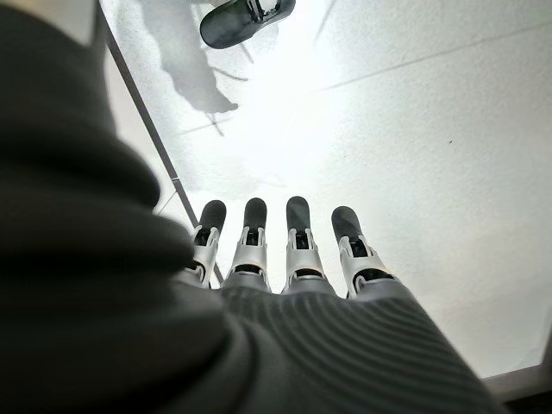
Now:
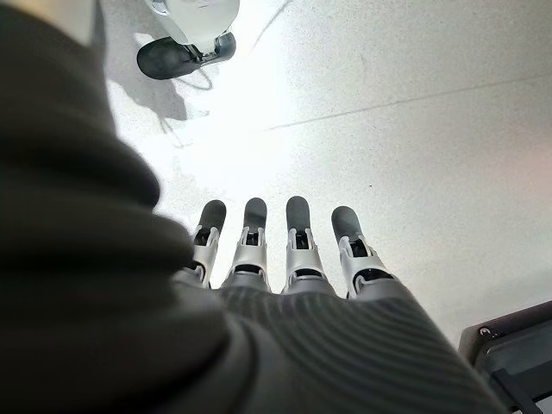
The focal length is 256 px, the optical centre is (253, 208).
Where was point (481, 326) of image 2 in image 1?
out of view
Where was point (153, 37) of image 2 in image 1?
[213, 5]
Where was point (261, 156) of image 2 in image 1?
[324, 118]
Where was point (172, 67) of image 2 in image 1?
[233, 33]
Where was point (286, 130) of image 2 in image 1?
[351, 86]
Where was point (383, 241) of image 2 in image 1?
[465, 204]
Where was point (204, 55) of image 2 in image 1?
[265, 14]
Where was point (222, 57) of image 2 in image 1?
[283, 13]
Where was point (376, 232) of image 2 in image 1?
[456, 195]
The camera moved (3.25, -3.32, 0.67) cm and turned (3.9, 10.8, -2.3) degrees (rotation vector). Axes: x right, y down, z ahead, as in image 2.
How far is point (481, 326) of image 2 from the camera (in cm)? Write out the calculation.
Match in image 1: out of view, so can't triangulate
Depth by eye ≈ 85.7 cm
